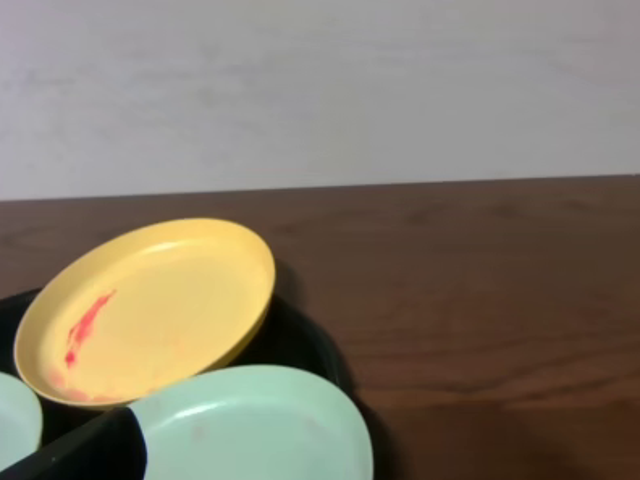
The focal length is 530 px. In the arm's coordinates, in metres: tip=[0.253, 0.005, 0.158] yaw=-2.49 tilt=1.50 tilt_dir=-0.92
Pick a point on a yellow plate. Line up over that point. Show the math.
Yellow plate: at (149, 311)
Going straight down, the gripper lands: below the image
Error right in the image ≈ -0.192 m
Error up in the image ≈ 0.260 m
Image right, in the arm's axes = (cos(yaw), sin(yaw)) = (cos(-2.49), sin(-2.49)) = (-0.795, -0.606)
Image up, in the arm's axes = (-sin(yaw), cos(yaw)) = (0.606, -0.795)
Move = error right × image right + error up × image up = -0.192 × (-0.795, -0.606) + 0.260 × (0.606, -0.795) = (0.310, -0.090) m
New position = tip + move = (0.253, 0.005) + (0.310, -0.090) = (0.563, -0.085) m
Length of the move = √(0.310² + (-0.090)²) = 0.323 m
Lined up before the move (within 0.02 m)? 0.323 ≥ 0.02, so no
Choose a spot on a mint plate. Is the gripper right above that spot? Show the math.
Mint plate: at (252, 448)
Going straight down, the gripper lands: below the image
Error right in the image ≈ -0.084 m
Error up in the image ≈ 0.133 m
Image right, in the arm's axes = (cos(yaw), sin(yaw)) = (cos(-2.49), sin(-2.49)) = (-0.795, -0.606)
Image up, in the arm's axes = (-sin(yaw), cos(yaw)) = (0.606, -0.795)
Move = error right × image right + error up × image up = -0.084 × (-0.795, -0.606) + 0.133 × (0.606, -0.795) = (0.147, -0.055) m
New position = tip + move = (0.253, 0.005) + (0.147, -0.055) = (0.400, -0.050) m
Length of the move = √(0.147² + (-0.055)²) = 0.157 m
Lined up (within 0.02 m)? 0.157 ≥ 0.02, so no
